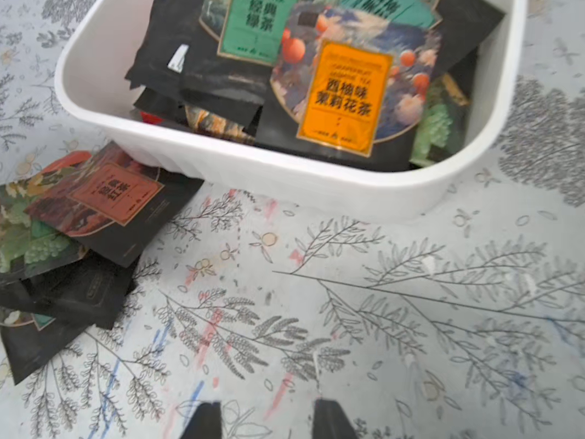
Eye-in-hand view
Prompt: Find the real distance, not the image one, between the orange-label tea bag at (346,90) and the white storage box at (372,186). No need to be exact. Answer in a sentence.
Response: The segment joining the orange-label tea bag at (346,90) and the white storage box at (372,186) has a length of 6 centimeters.

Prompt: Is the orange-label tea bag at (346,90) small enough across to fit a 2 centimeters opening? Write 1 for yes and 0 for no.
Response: 0

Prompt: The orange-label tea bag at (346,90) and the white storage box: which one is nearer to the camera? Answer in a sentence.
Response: When the orange-label tea bag at (346,90) and the white storage box are compared by distance to the camera, the closer is the white storage box.

